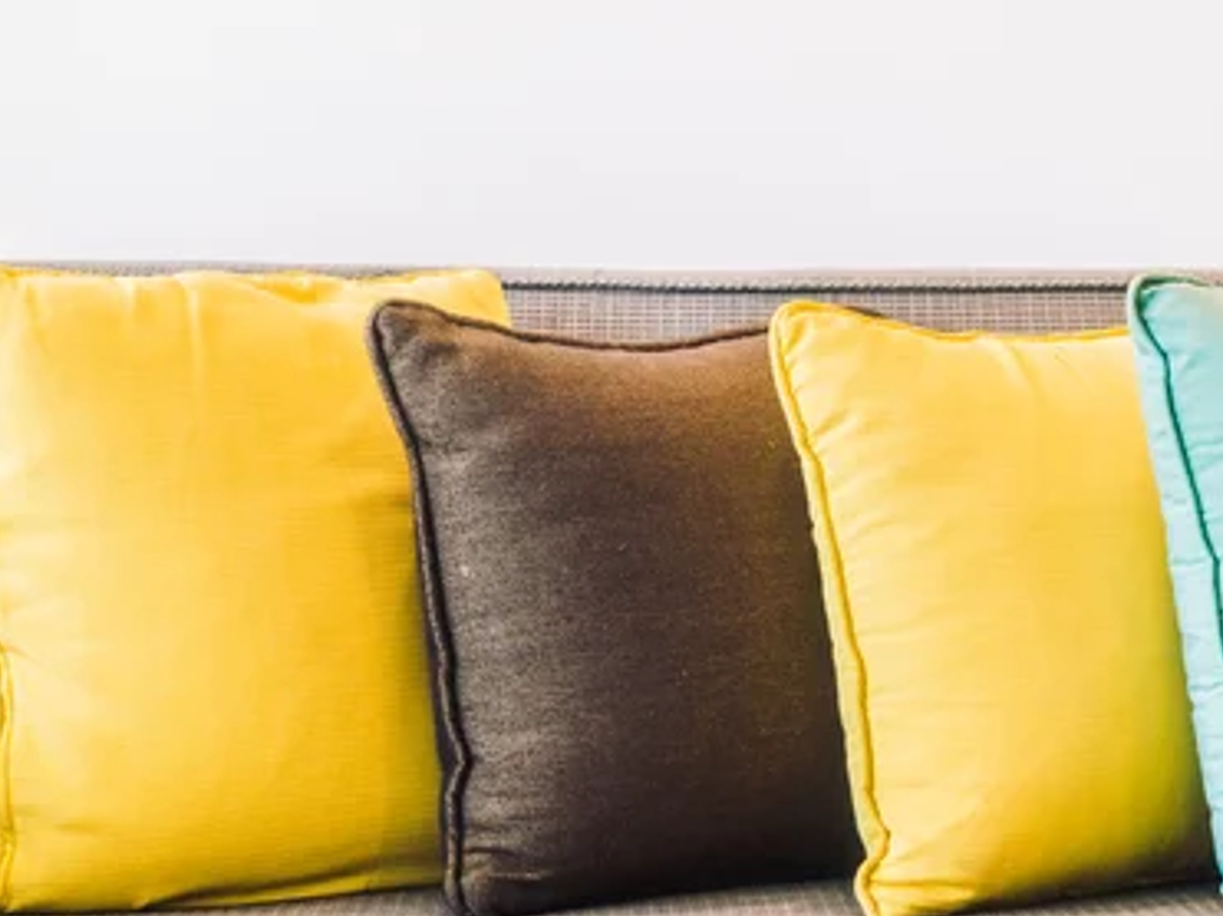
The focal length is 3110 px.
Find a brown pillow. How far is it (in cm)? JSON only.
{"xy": [614, 614], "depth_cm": 212.6}
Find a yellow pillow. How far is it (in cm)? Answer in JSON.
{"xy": [192, 584], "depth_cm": 213.3}
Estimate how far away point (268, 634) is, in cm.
214.5
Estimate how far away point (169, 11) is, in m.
2.650
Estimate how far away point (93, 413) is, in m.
2.144
